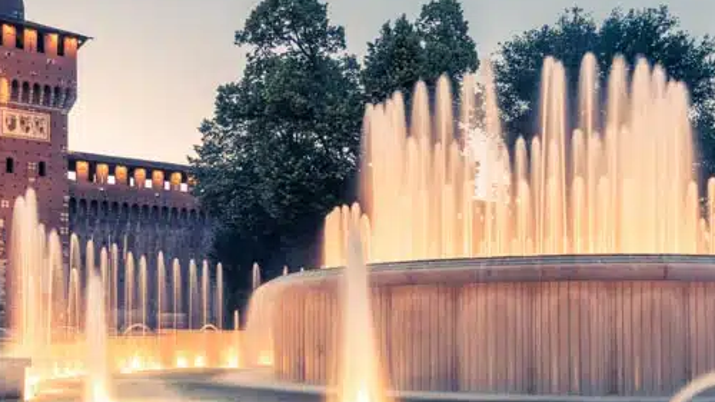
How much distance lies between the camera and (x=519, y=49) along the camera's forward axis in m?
43.6

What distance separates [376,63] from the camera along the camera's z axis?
116ft

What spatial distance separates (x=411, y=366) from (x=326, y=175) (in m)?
21.2

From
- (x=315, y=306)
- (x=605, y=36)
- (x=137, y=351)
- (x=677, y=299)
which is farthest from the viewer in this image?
(x=605, y=36)

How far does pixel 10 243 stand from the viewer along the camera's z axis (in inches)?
2045

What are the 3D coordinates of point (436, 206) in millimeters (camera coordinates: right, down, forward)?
(1864, 108, 21607)

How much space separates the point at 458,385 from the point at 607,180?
6.81 metres

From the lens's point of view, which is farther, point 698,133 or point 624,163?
point 698,133

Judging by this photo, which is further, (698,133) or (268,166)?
(698,133)

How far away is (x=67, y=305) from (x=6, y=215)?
21.7 feet

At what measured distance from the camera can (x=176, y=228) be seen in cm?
6132

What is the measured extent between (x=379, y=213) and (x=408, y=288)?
19.5 feet

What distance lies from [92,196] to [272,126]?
27.2 meters

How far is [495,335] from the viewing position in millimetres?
13574

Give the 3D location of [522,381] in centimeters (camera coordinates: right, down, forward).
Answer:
(238, 262, 1343)

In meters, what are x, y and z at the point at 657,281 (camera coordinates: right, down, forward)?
(4.23, 1.11, 13.12)

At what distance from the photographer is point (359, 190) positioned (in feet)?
116

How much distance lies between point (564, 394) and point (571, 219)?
24.2 ft

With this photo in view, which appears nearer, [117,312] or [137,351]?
[137,351]

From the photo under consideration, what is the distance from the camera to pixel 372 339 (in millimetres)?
14155

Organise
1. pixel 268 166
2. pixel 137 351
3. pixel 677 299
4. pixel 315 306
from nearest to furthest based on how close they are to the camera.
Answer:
pixel 677 299, pixel 315 306, pixel 137 351, pixel 268 166

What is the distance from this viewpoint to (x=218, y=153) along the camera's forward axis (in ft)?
122

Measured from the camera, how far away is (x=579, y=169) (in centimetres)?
2025
